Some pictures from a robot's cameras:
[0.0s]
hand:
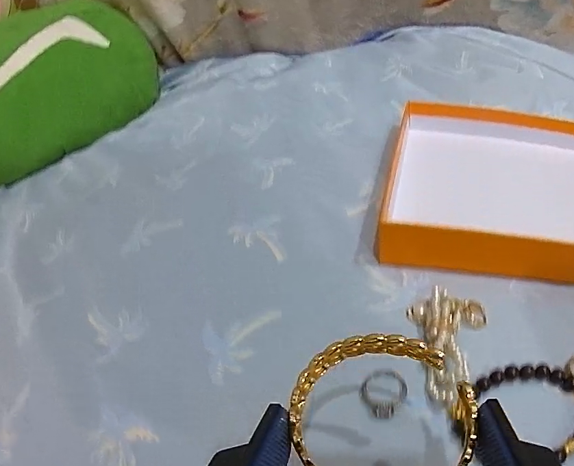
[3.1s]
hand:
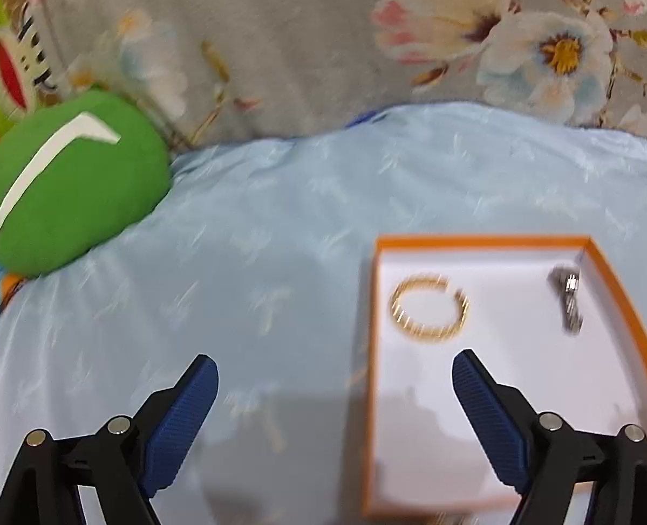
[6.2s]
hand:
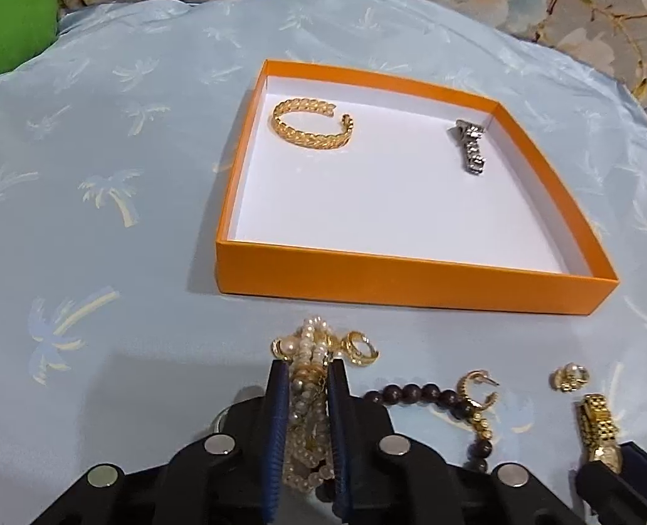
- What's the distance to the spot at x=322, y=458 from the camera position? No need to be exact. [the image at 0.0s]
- approx. 16 cm
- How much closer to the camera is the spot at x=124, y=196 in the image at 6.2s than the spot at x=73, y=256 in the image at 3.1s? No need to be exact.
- 17 cm
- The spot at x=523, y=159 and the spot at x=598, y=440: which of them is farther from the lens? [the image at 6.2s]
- the spot at x=523, y=159
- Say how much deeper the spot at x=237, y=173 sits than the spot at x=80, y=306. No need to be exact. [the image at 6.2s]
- approx. 3 cm
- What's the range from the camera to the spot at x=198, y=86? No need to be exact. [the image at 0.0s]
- approx. 51 cm
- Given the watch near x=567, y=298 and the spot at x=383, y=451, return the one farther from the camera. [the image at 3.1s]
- the watch near x=567, y=298
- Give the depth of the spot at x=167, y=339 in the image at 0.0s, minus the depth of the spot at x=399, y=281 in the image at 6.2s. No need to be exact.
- 7 cm
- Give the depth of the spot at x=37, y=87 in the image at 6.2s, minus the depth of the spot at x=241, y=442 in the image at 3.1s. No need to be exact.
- 9 cm
